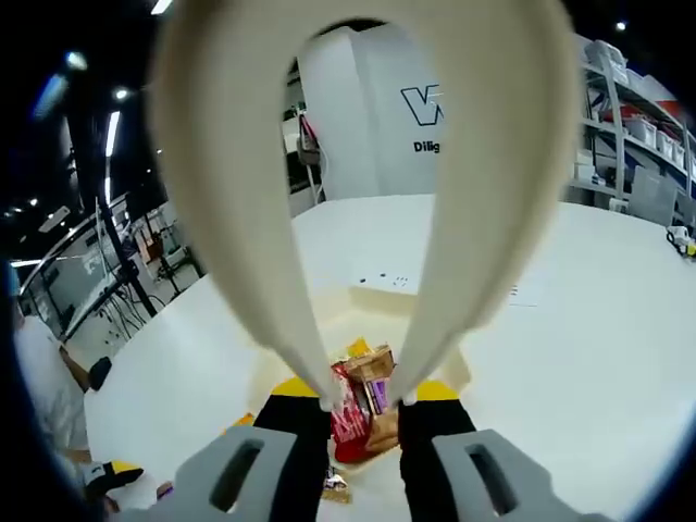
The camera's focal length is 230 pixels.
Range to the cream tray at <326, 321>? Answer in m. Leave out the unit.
0.288
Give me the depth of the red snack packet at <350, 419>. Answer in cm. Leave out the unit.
14.1
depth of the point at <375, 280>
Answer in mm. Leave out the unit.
368
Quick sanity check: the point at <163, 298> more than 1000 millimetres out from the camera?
Yes.
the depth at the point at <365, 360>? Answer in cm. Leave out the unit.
18.1
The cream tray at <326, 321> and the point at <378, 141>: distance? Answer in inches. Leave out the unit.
92.2
